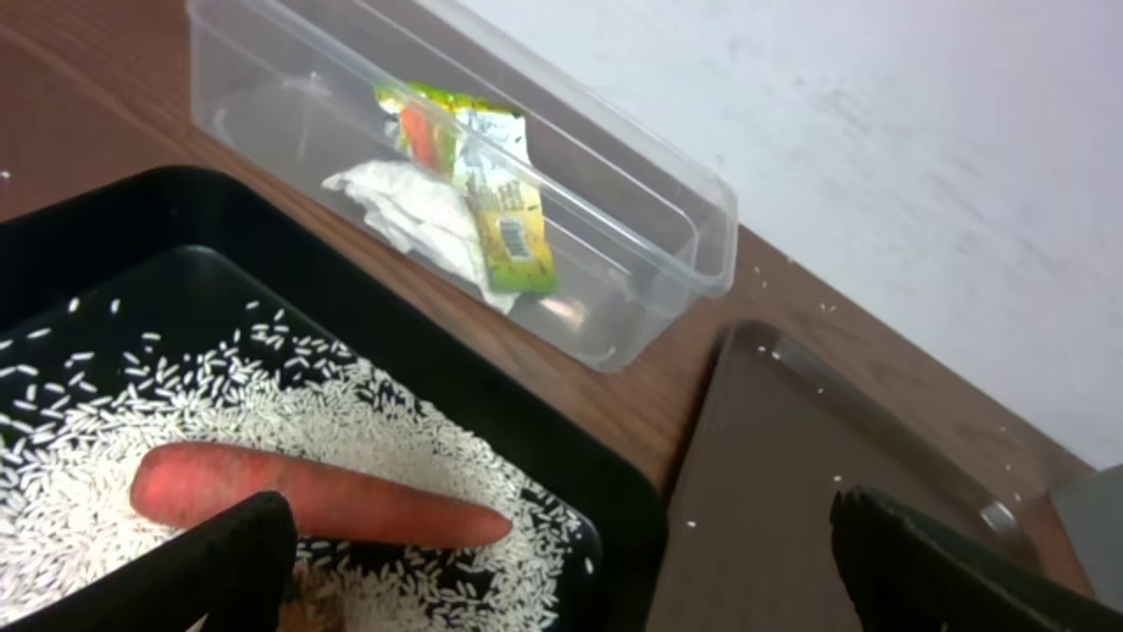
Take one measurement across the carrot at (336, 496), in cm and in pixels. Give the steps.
Real span ~ 12.3 cm
Opposite edges: (134, 481), (486, 508)
Span in the image = sqrt((486 - 134)**2 + (508 - 481)**2) = 353 px
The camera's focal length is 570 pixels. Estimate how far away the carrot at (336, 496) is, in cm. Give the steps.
Distance = focal length * real span / span in the image = 570 * 12.3 / 353 = 19.9 cm
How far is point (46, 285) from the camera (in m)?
0.220
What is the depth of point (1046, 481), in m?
0.556
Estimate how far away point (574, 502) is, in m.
0.278
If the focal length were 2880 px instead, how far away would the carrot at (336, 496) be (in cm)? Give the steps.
Distance = focal length * real span / span in the image = 2880 * 12.3 / 353 = 100.4 cm
